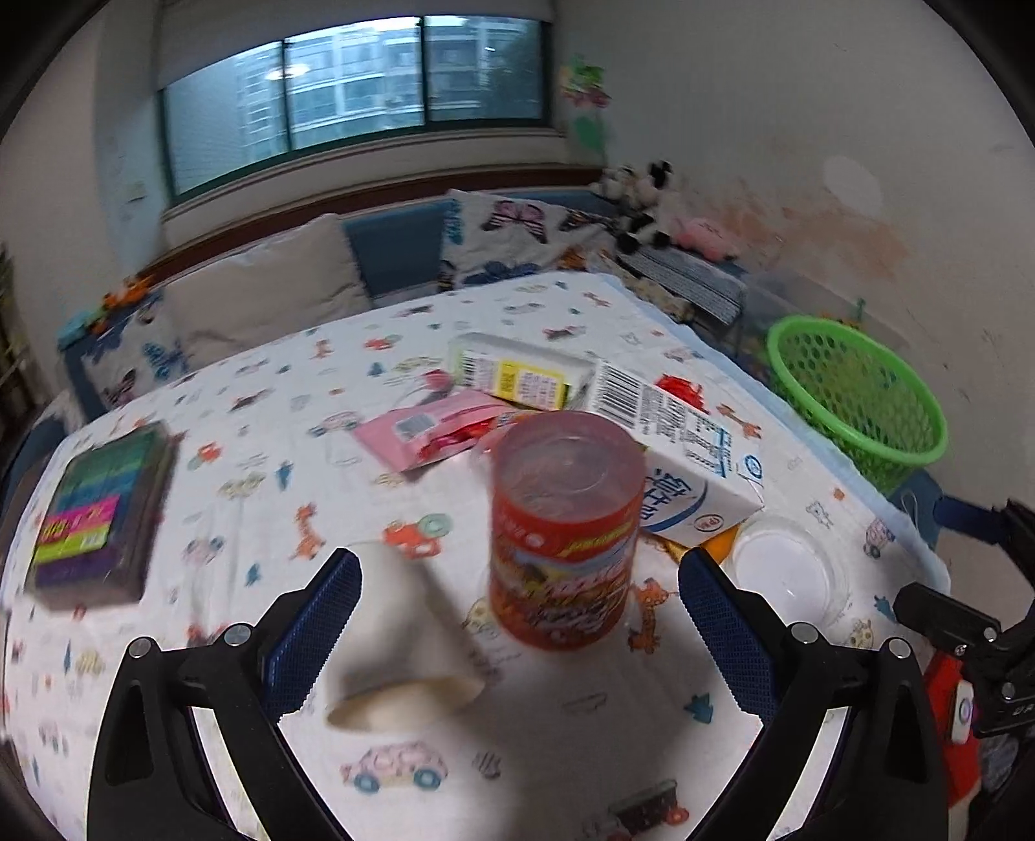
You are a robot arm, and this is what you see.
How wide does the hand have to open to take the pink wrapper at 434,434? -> I'd say 4.4 cm.
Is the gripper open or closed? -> It is open.
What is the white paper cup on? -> The cup is on the patterned tablecloth.
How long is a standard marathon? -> About 42.2 kilometres
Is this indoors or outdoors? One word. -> Indoors
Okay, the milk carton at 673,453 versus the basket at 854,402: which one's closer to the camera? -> Should be the milk carton.
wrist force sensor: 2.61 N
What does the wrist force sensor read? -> 2.61 N
